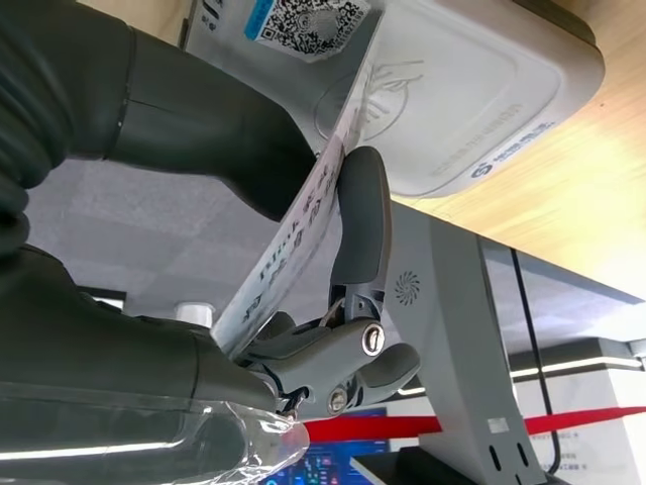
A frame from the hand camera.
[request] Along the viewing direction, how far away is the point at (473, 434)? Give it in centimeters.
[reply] 93.0 cm
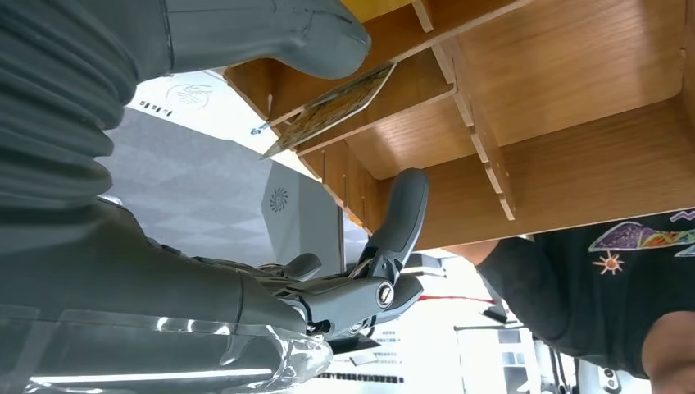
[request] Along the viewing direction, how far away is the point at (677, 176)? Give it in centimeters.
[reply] 18.3 cm
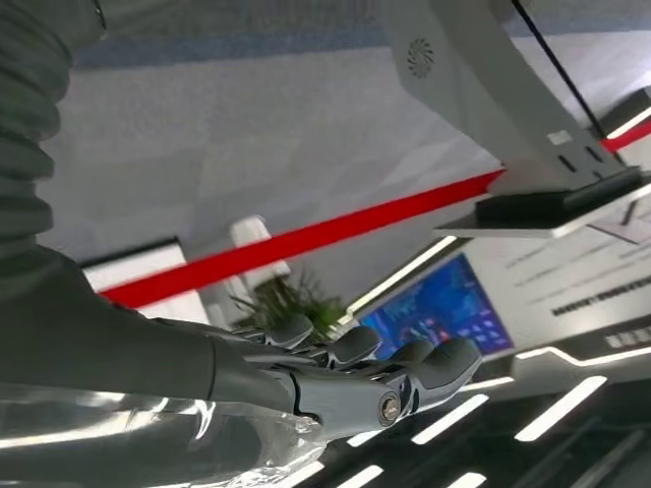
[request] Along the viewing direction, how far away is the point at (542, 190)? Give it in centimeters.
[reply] 89.4 cm
